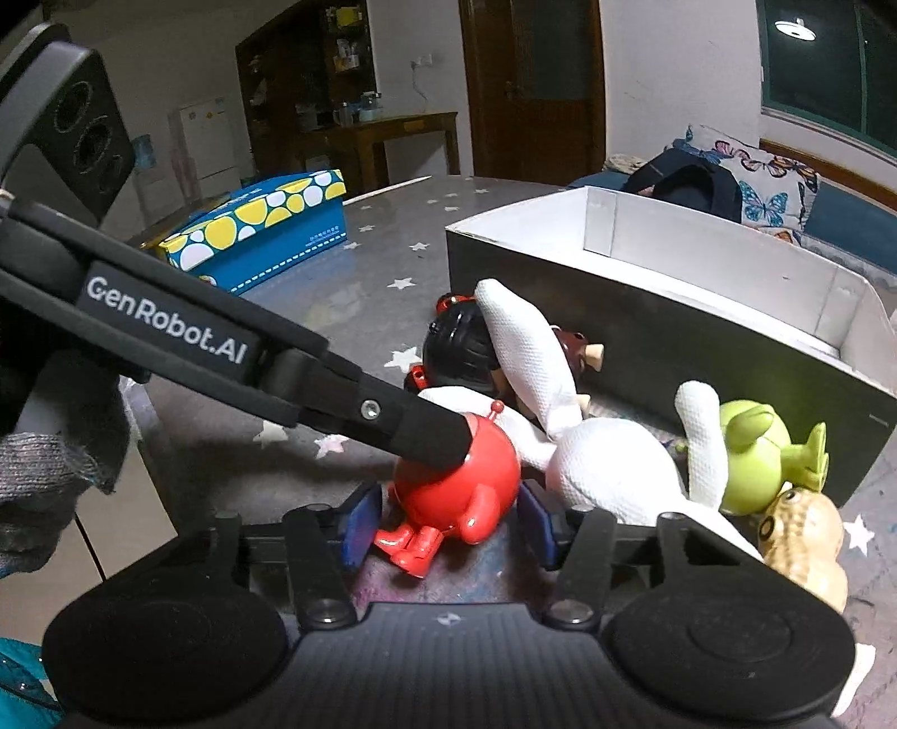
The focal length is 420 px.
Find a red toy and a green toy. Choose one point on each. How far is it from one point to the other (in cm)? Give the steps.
Red toy: pixel (465, 502), depth ≈ 14.4 cm
Green toy: pixel (764, 459), depth ≈ 12.8 cm
Offset across the image ≈ 11.9 cm
Depth offset = 14.4 − 12.8 = 1.6 cm
Total distance = √(offset across the image² + depth offset²) = √(11.9² + 1.6²) = 12.0 cm
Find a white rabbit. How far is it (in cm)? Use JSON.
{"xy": [609, 464], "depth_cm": 13.9}
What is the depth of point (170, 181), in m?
3.104
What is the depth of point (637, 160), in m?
1.372
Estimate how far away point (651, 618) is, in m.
0.050
